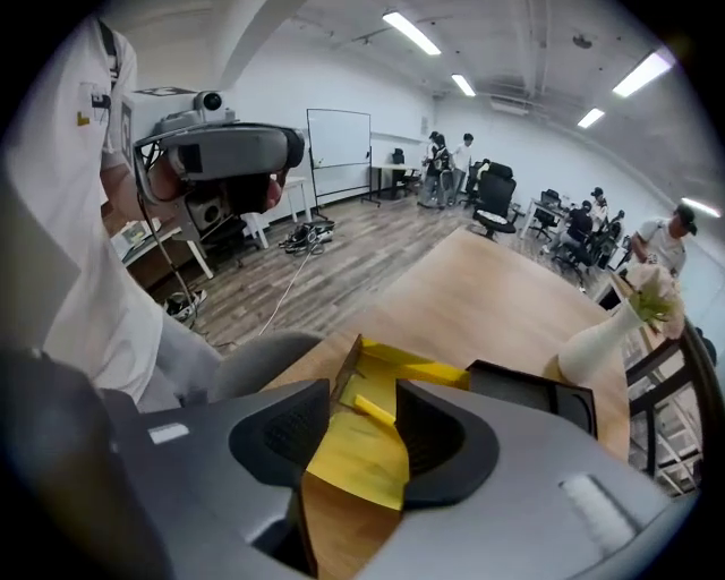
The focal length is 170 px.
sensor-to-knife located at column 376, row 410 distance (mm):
216
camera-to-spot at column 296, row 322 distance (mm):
1280
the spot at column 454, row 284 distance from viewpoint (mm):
418
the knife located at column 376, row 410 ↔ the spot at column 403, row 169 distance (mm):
4102
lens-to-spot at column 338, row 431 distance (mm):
206
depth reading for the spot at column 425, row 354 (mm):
291
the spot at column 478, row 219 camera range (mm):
1825
